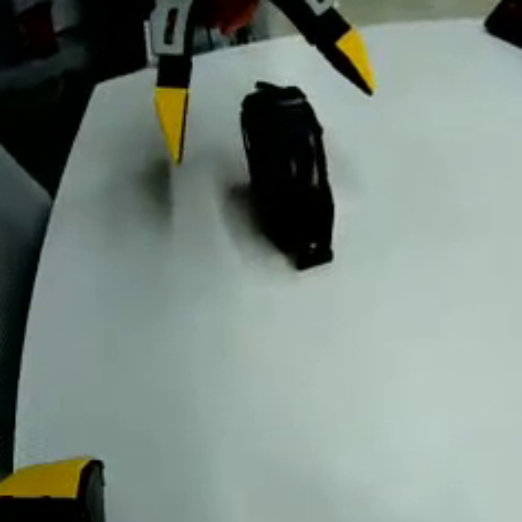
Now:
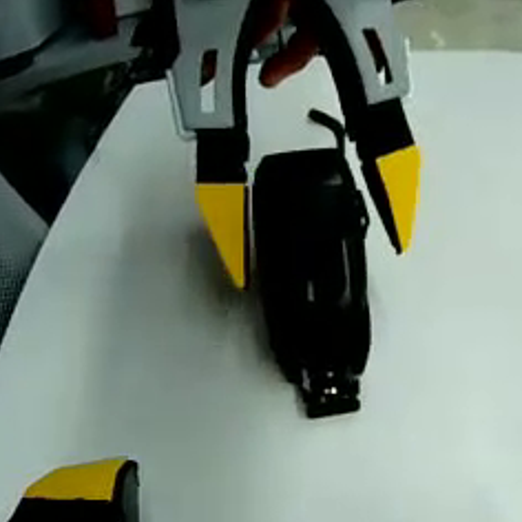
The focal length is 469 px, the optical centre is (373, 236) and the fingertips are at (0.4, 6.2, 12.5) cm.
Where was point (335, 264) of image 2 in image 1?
[308, 149]
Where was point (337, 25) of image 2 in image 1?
out of view
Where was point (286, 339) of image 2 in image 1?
[276, 215]
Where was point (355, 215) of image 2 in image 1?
[315, 121]
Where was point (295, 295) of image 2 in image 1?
[280, 174]
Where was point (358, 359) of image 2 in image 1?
[328, 222]
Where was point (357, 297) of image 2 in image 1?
[323, 182]
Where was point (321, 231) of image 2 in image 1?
[296, 125]
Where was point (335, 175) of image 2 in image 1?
[296, 98]
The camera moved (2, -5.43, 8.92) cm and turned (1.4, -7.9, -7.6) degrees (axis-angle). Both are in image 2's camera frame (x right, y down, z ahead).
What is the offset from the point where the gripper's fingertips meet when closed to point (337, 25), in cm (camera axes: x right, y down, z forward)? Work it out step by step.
Match in image 1: out of view, so can't triangulate
Estimated depth: about 18.5 cm
Right of the camera: about -1.5 cm
Down from the camera: about -9.0 cm
From the fingertips = (right, down, depth) - fingertips = (-1.5, -9.0, 18.5) - (0.4, 6.2, 12.5) = (-1.9, -15.2, 6.0) cm
Between the fingers? no
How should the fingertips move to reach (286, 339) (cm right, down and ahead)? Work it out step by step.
Match in image 1: (276, 215)
Lens distortion: small
Without the rotation = (276, 215) rotated by (-1.4, 7.9, 7.6) degrees = (345, 219)
Parallax in y = 219 - 339 = -120 px
Pixels from centre = 219 - 236 = -17 px
Depth = (focal length * move down - pixels from centre * move ahead) / parallax = (469 * (-5.43) - (-17) * 8.92) / (-120) = (-2546.67 - (-151.64)) / (-120) = -2395.03 / (-120) = 20.0 cm
Right of the camera = (x - centre x) * depth / focal length = (286 - 373) * 20.0 / 469 = -3.7 cm
Down from the camera = (y - centre y) * depth / focal length = (339 - 236) * 20.0 / 469 = 4.4 cm
From the fingertips = (right, down, depth) - fingertips = (-3.7, 4.4, 20.0) - (0.4, 6.2, 12.5) = (-4.1, -1.8, 7.5) cm
Between the fingers? no
